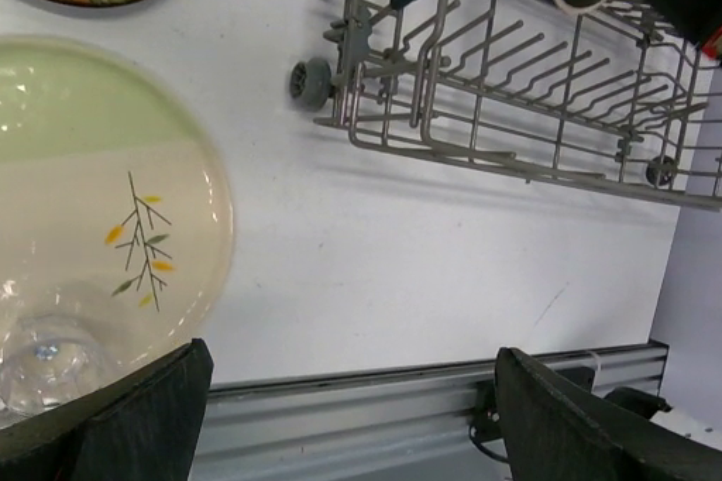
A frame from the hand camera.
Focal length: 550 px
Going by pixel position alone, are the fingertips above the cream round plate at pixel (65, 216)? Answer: No.
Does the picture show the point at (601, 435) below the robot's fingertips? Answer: Yes.
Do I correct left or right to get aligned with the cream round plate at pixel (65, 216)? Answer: Left.
